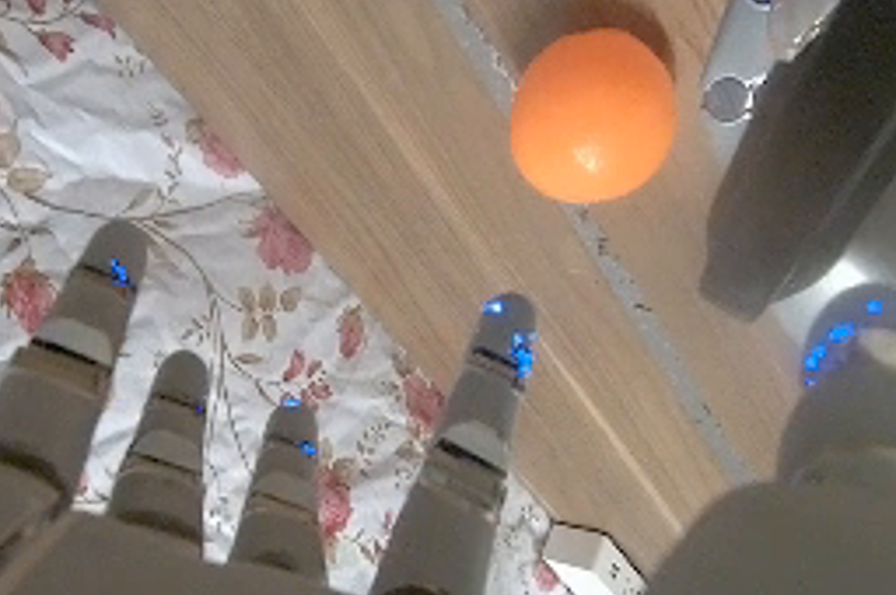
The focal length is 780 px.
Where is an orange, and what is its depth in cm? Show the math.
Location: (596, 99)
Edges: (512, 115), (673, 115)
Apparent size = 673 − 512 = 161 px
Real size ≈ 6.9 cm
Depth = focal length × real size ÷ apparent size = 780 × 6.9 ÷ 161 = 33.4 cm
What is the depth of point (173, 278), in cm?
58.2
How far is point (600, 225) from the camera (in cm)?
47.7
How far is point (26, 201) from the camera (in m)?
0.524
